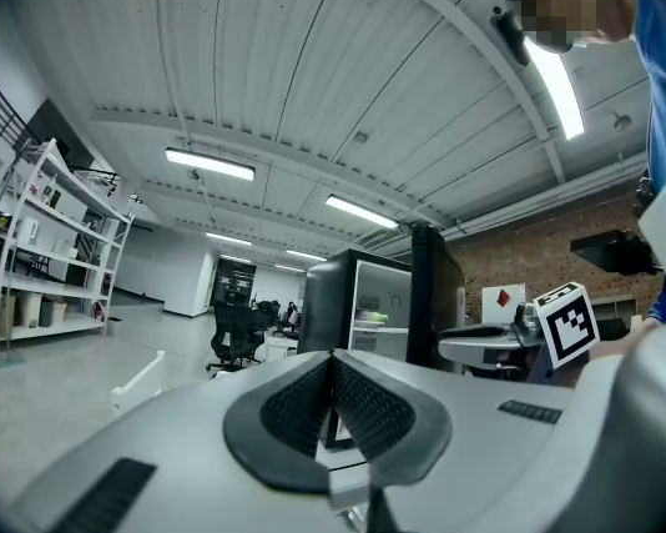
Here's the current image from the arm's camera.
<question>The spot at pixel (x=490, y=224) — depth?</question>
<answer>about 224 cm</answer>
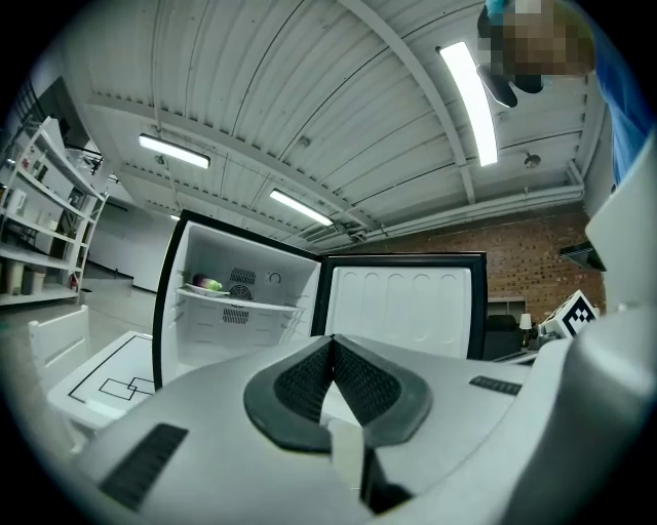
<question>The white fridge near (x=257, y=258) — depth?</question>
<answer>about 50 cm</answer>
